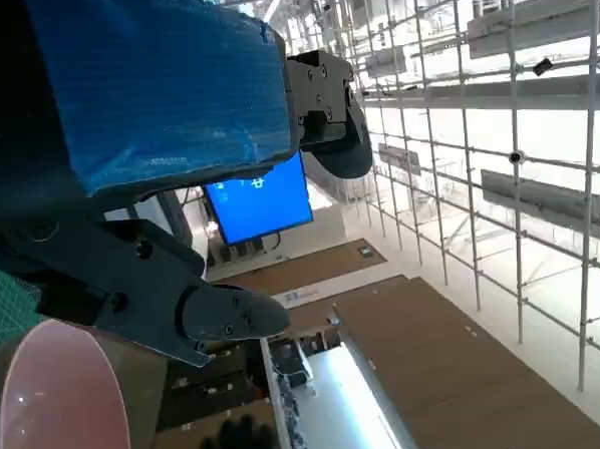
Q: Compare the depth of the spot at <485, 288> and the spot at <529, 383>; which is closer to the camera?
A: spot at <529, 383>
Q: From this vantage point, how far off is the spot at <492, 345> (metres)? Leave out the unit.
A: 2.59
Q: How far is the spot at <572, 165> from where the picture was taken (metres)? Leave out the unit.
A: 2.44
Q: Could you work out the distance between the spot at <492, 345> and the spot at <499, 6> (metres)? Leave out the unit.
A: 2.31
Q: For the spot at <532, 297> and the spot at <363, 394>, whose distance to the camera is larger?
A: spot at <532, 297>
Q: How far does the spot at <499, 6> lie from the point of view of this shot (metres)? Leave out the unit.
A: 2.72
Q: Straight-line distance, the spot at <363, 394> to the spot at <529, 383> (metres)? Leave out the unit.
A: 0.99
